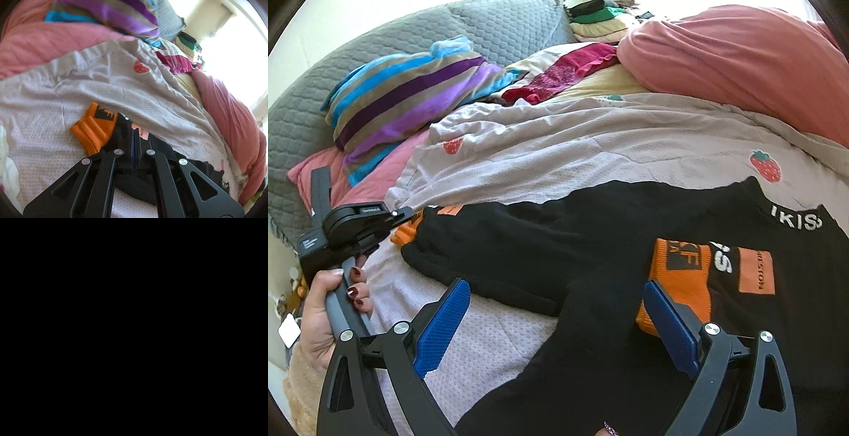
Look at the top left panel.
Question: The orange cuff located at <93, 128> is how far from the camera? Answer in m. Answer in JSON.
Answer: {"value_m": 0.139}

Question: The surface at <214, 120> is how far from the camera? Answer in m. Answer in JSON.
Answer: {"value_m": 0.440}

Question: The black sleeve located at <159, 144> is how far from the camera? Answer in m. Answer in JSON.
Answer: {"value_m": 0.198}

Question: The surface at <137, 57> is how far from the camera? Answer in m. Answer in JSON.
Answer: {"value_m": 0.268}

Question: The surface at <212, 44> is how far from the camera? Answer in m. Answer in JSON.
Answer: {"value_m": 1.589}

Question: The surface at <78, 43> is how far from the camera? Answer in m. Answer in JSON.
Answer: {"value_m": 0.187}

